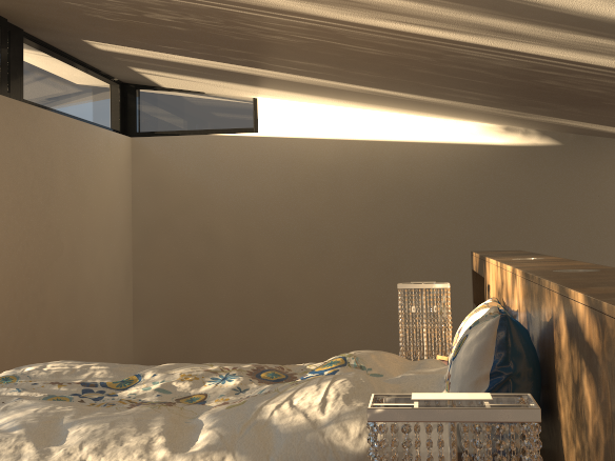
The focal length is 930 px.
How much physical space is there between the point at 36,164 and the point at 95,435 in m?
3.91

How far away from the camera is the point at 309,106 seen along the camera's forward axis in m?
7.85

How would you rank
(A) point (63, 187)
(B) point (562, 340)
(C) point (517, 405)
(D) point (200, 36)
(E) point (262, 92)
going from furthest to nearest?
(E) point (262, 92) → (A) point (63, 187) → (D) point (200, 36) → (B) point (562, 340) → (C) point (517, 405)

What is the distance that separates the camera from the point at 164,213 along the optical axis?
315 inches

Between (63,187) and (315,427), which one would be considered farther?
(63,187)

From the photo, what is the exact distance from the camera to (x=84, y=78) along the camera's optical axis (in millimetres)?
7181

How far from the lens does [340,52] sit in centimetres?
532

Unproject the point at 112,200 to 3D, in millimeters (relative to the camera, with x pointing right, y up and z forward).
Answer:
(-1583, 245, 7522)

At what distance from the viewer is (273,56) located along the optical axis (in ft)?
18.9

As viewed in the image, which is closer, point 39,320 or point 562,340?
point 562,340

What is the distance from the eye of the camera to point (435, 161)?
25.3ft

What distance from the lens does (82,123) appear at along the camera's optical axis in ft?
22.5

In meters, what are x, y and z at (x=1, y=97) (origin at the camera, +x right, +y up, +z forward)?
(-1.84, 0.80, 5.52)

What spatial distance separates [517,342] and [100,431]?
3.58 ft

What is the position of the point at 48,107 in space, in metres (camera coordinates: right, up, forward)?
(-1.82, 0.86, 6.47)

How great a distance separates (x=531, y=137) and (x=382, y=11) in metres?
3.78

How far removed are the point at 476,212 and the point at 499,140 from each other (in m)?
0.62

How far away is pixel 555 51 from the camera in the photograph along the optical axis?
4541 mm

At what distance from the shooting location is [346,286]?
7.81m

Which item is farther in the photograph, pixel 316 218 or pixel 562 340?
pixel 316 218

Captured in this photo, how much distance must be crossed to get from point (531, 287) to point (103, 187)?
16.9 feet

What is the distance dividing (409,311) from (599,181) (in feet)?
12.4

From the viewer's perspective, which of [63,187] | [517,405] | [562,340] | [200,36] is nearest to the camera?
[517,405]
